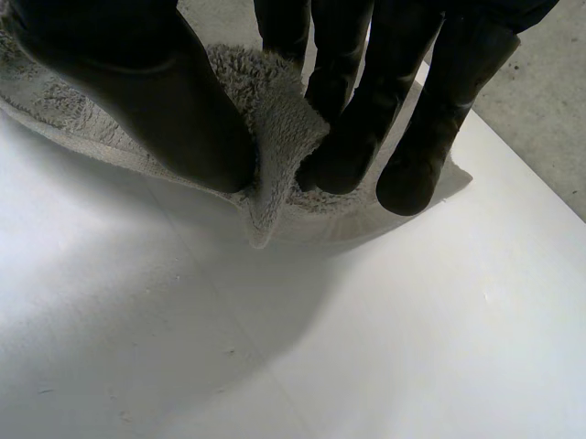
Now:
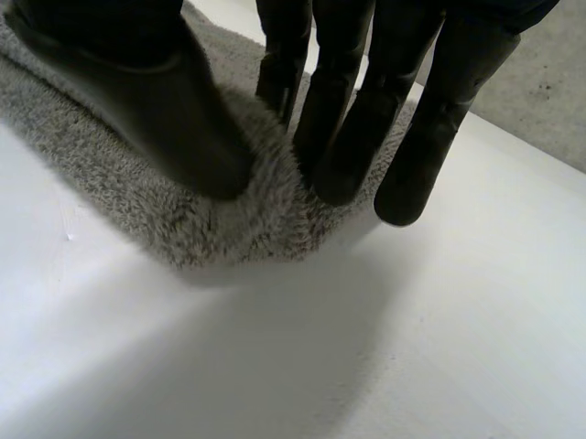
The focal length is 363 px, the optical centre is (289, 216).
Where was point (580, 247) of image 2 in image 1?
[453, 225]
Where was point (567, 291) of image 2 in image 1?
[404, 258]
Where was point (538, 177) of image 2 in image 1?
[464, 155]
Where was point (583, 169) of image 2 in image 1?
[524, 157]
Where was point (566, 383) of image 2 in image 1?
[340, 326]
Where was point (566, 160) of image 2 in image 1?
[512, 145]
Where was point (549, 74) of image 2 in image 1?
[521, 54]
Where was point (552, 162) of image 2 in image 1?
[495, 144]
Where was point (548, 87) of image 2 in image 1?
[516, 67]
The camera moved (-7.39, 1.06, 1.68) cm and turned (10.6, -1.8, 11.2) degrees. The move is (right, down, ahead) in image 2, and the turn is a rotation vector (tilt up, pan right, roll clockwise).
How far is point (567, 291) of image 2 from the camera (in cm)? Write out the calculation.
In image 1: (404, 258)
Lens distortion: small
With the camera's turn undone = (404, 258) rotated by (-10.6, 1.8, -11.2) degrees = (434, 303)
Shift in x = 434 - 567 = -133 px
Pixels from centre = 434 - 289 = 145 px
Depth = (focal length · move right - pixels from centre · move ahead) / shift = (363 · (-7.39) - 145 · 1.68) / (-133) = (-2682.57 - 243.6) / (-133) = -2926.17 / (-133) = 22.0 cm
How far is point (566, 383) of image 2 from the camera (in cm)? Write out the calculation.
In image 1: (340, 326)
Lens distortion: small
With the camera's turn undone = (340, 326) rotated by (-10.6, 1.8, -11.2) degrees = (385, 390)
Shift in x = 385 - 566 = -181 px
Pixels from centre = 385 - 289 = 96 px
Depth = (focal length · move right - pixels from centre · move ahead) / shift = (363 · (-7.39) - 96 · 1.68) / (-181) = (-2682.57 - 161.28) / (-181) = -2843.85 / (-181) = 15.7 cm
